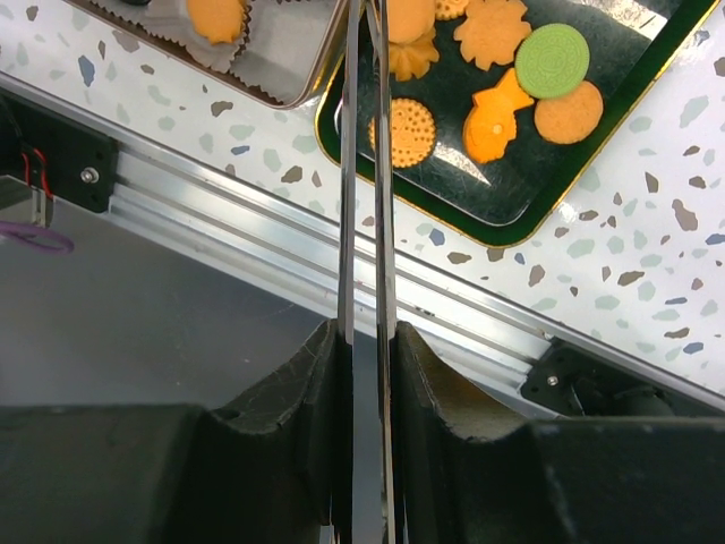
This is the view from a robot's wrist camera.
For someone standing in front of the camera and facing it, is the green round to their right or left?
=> Left
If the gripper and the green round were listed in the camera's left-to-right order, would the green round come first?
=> No
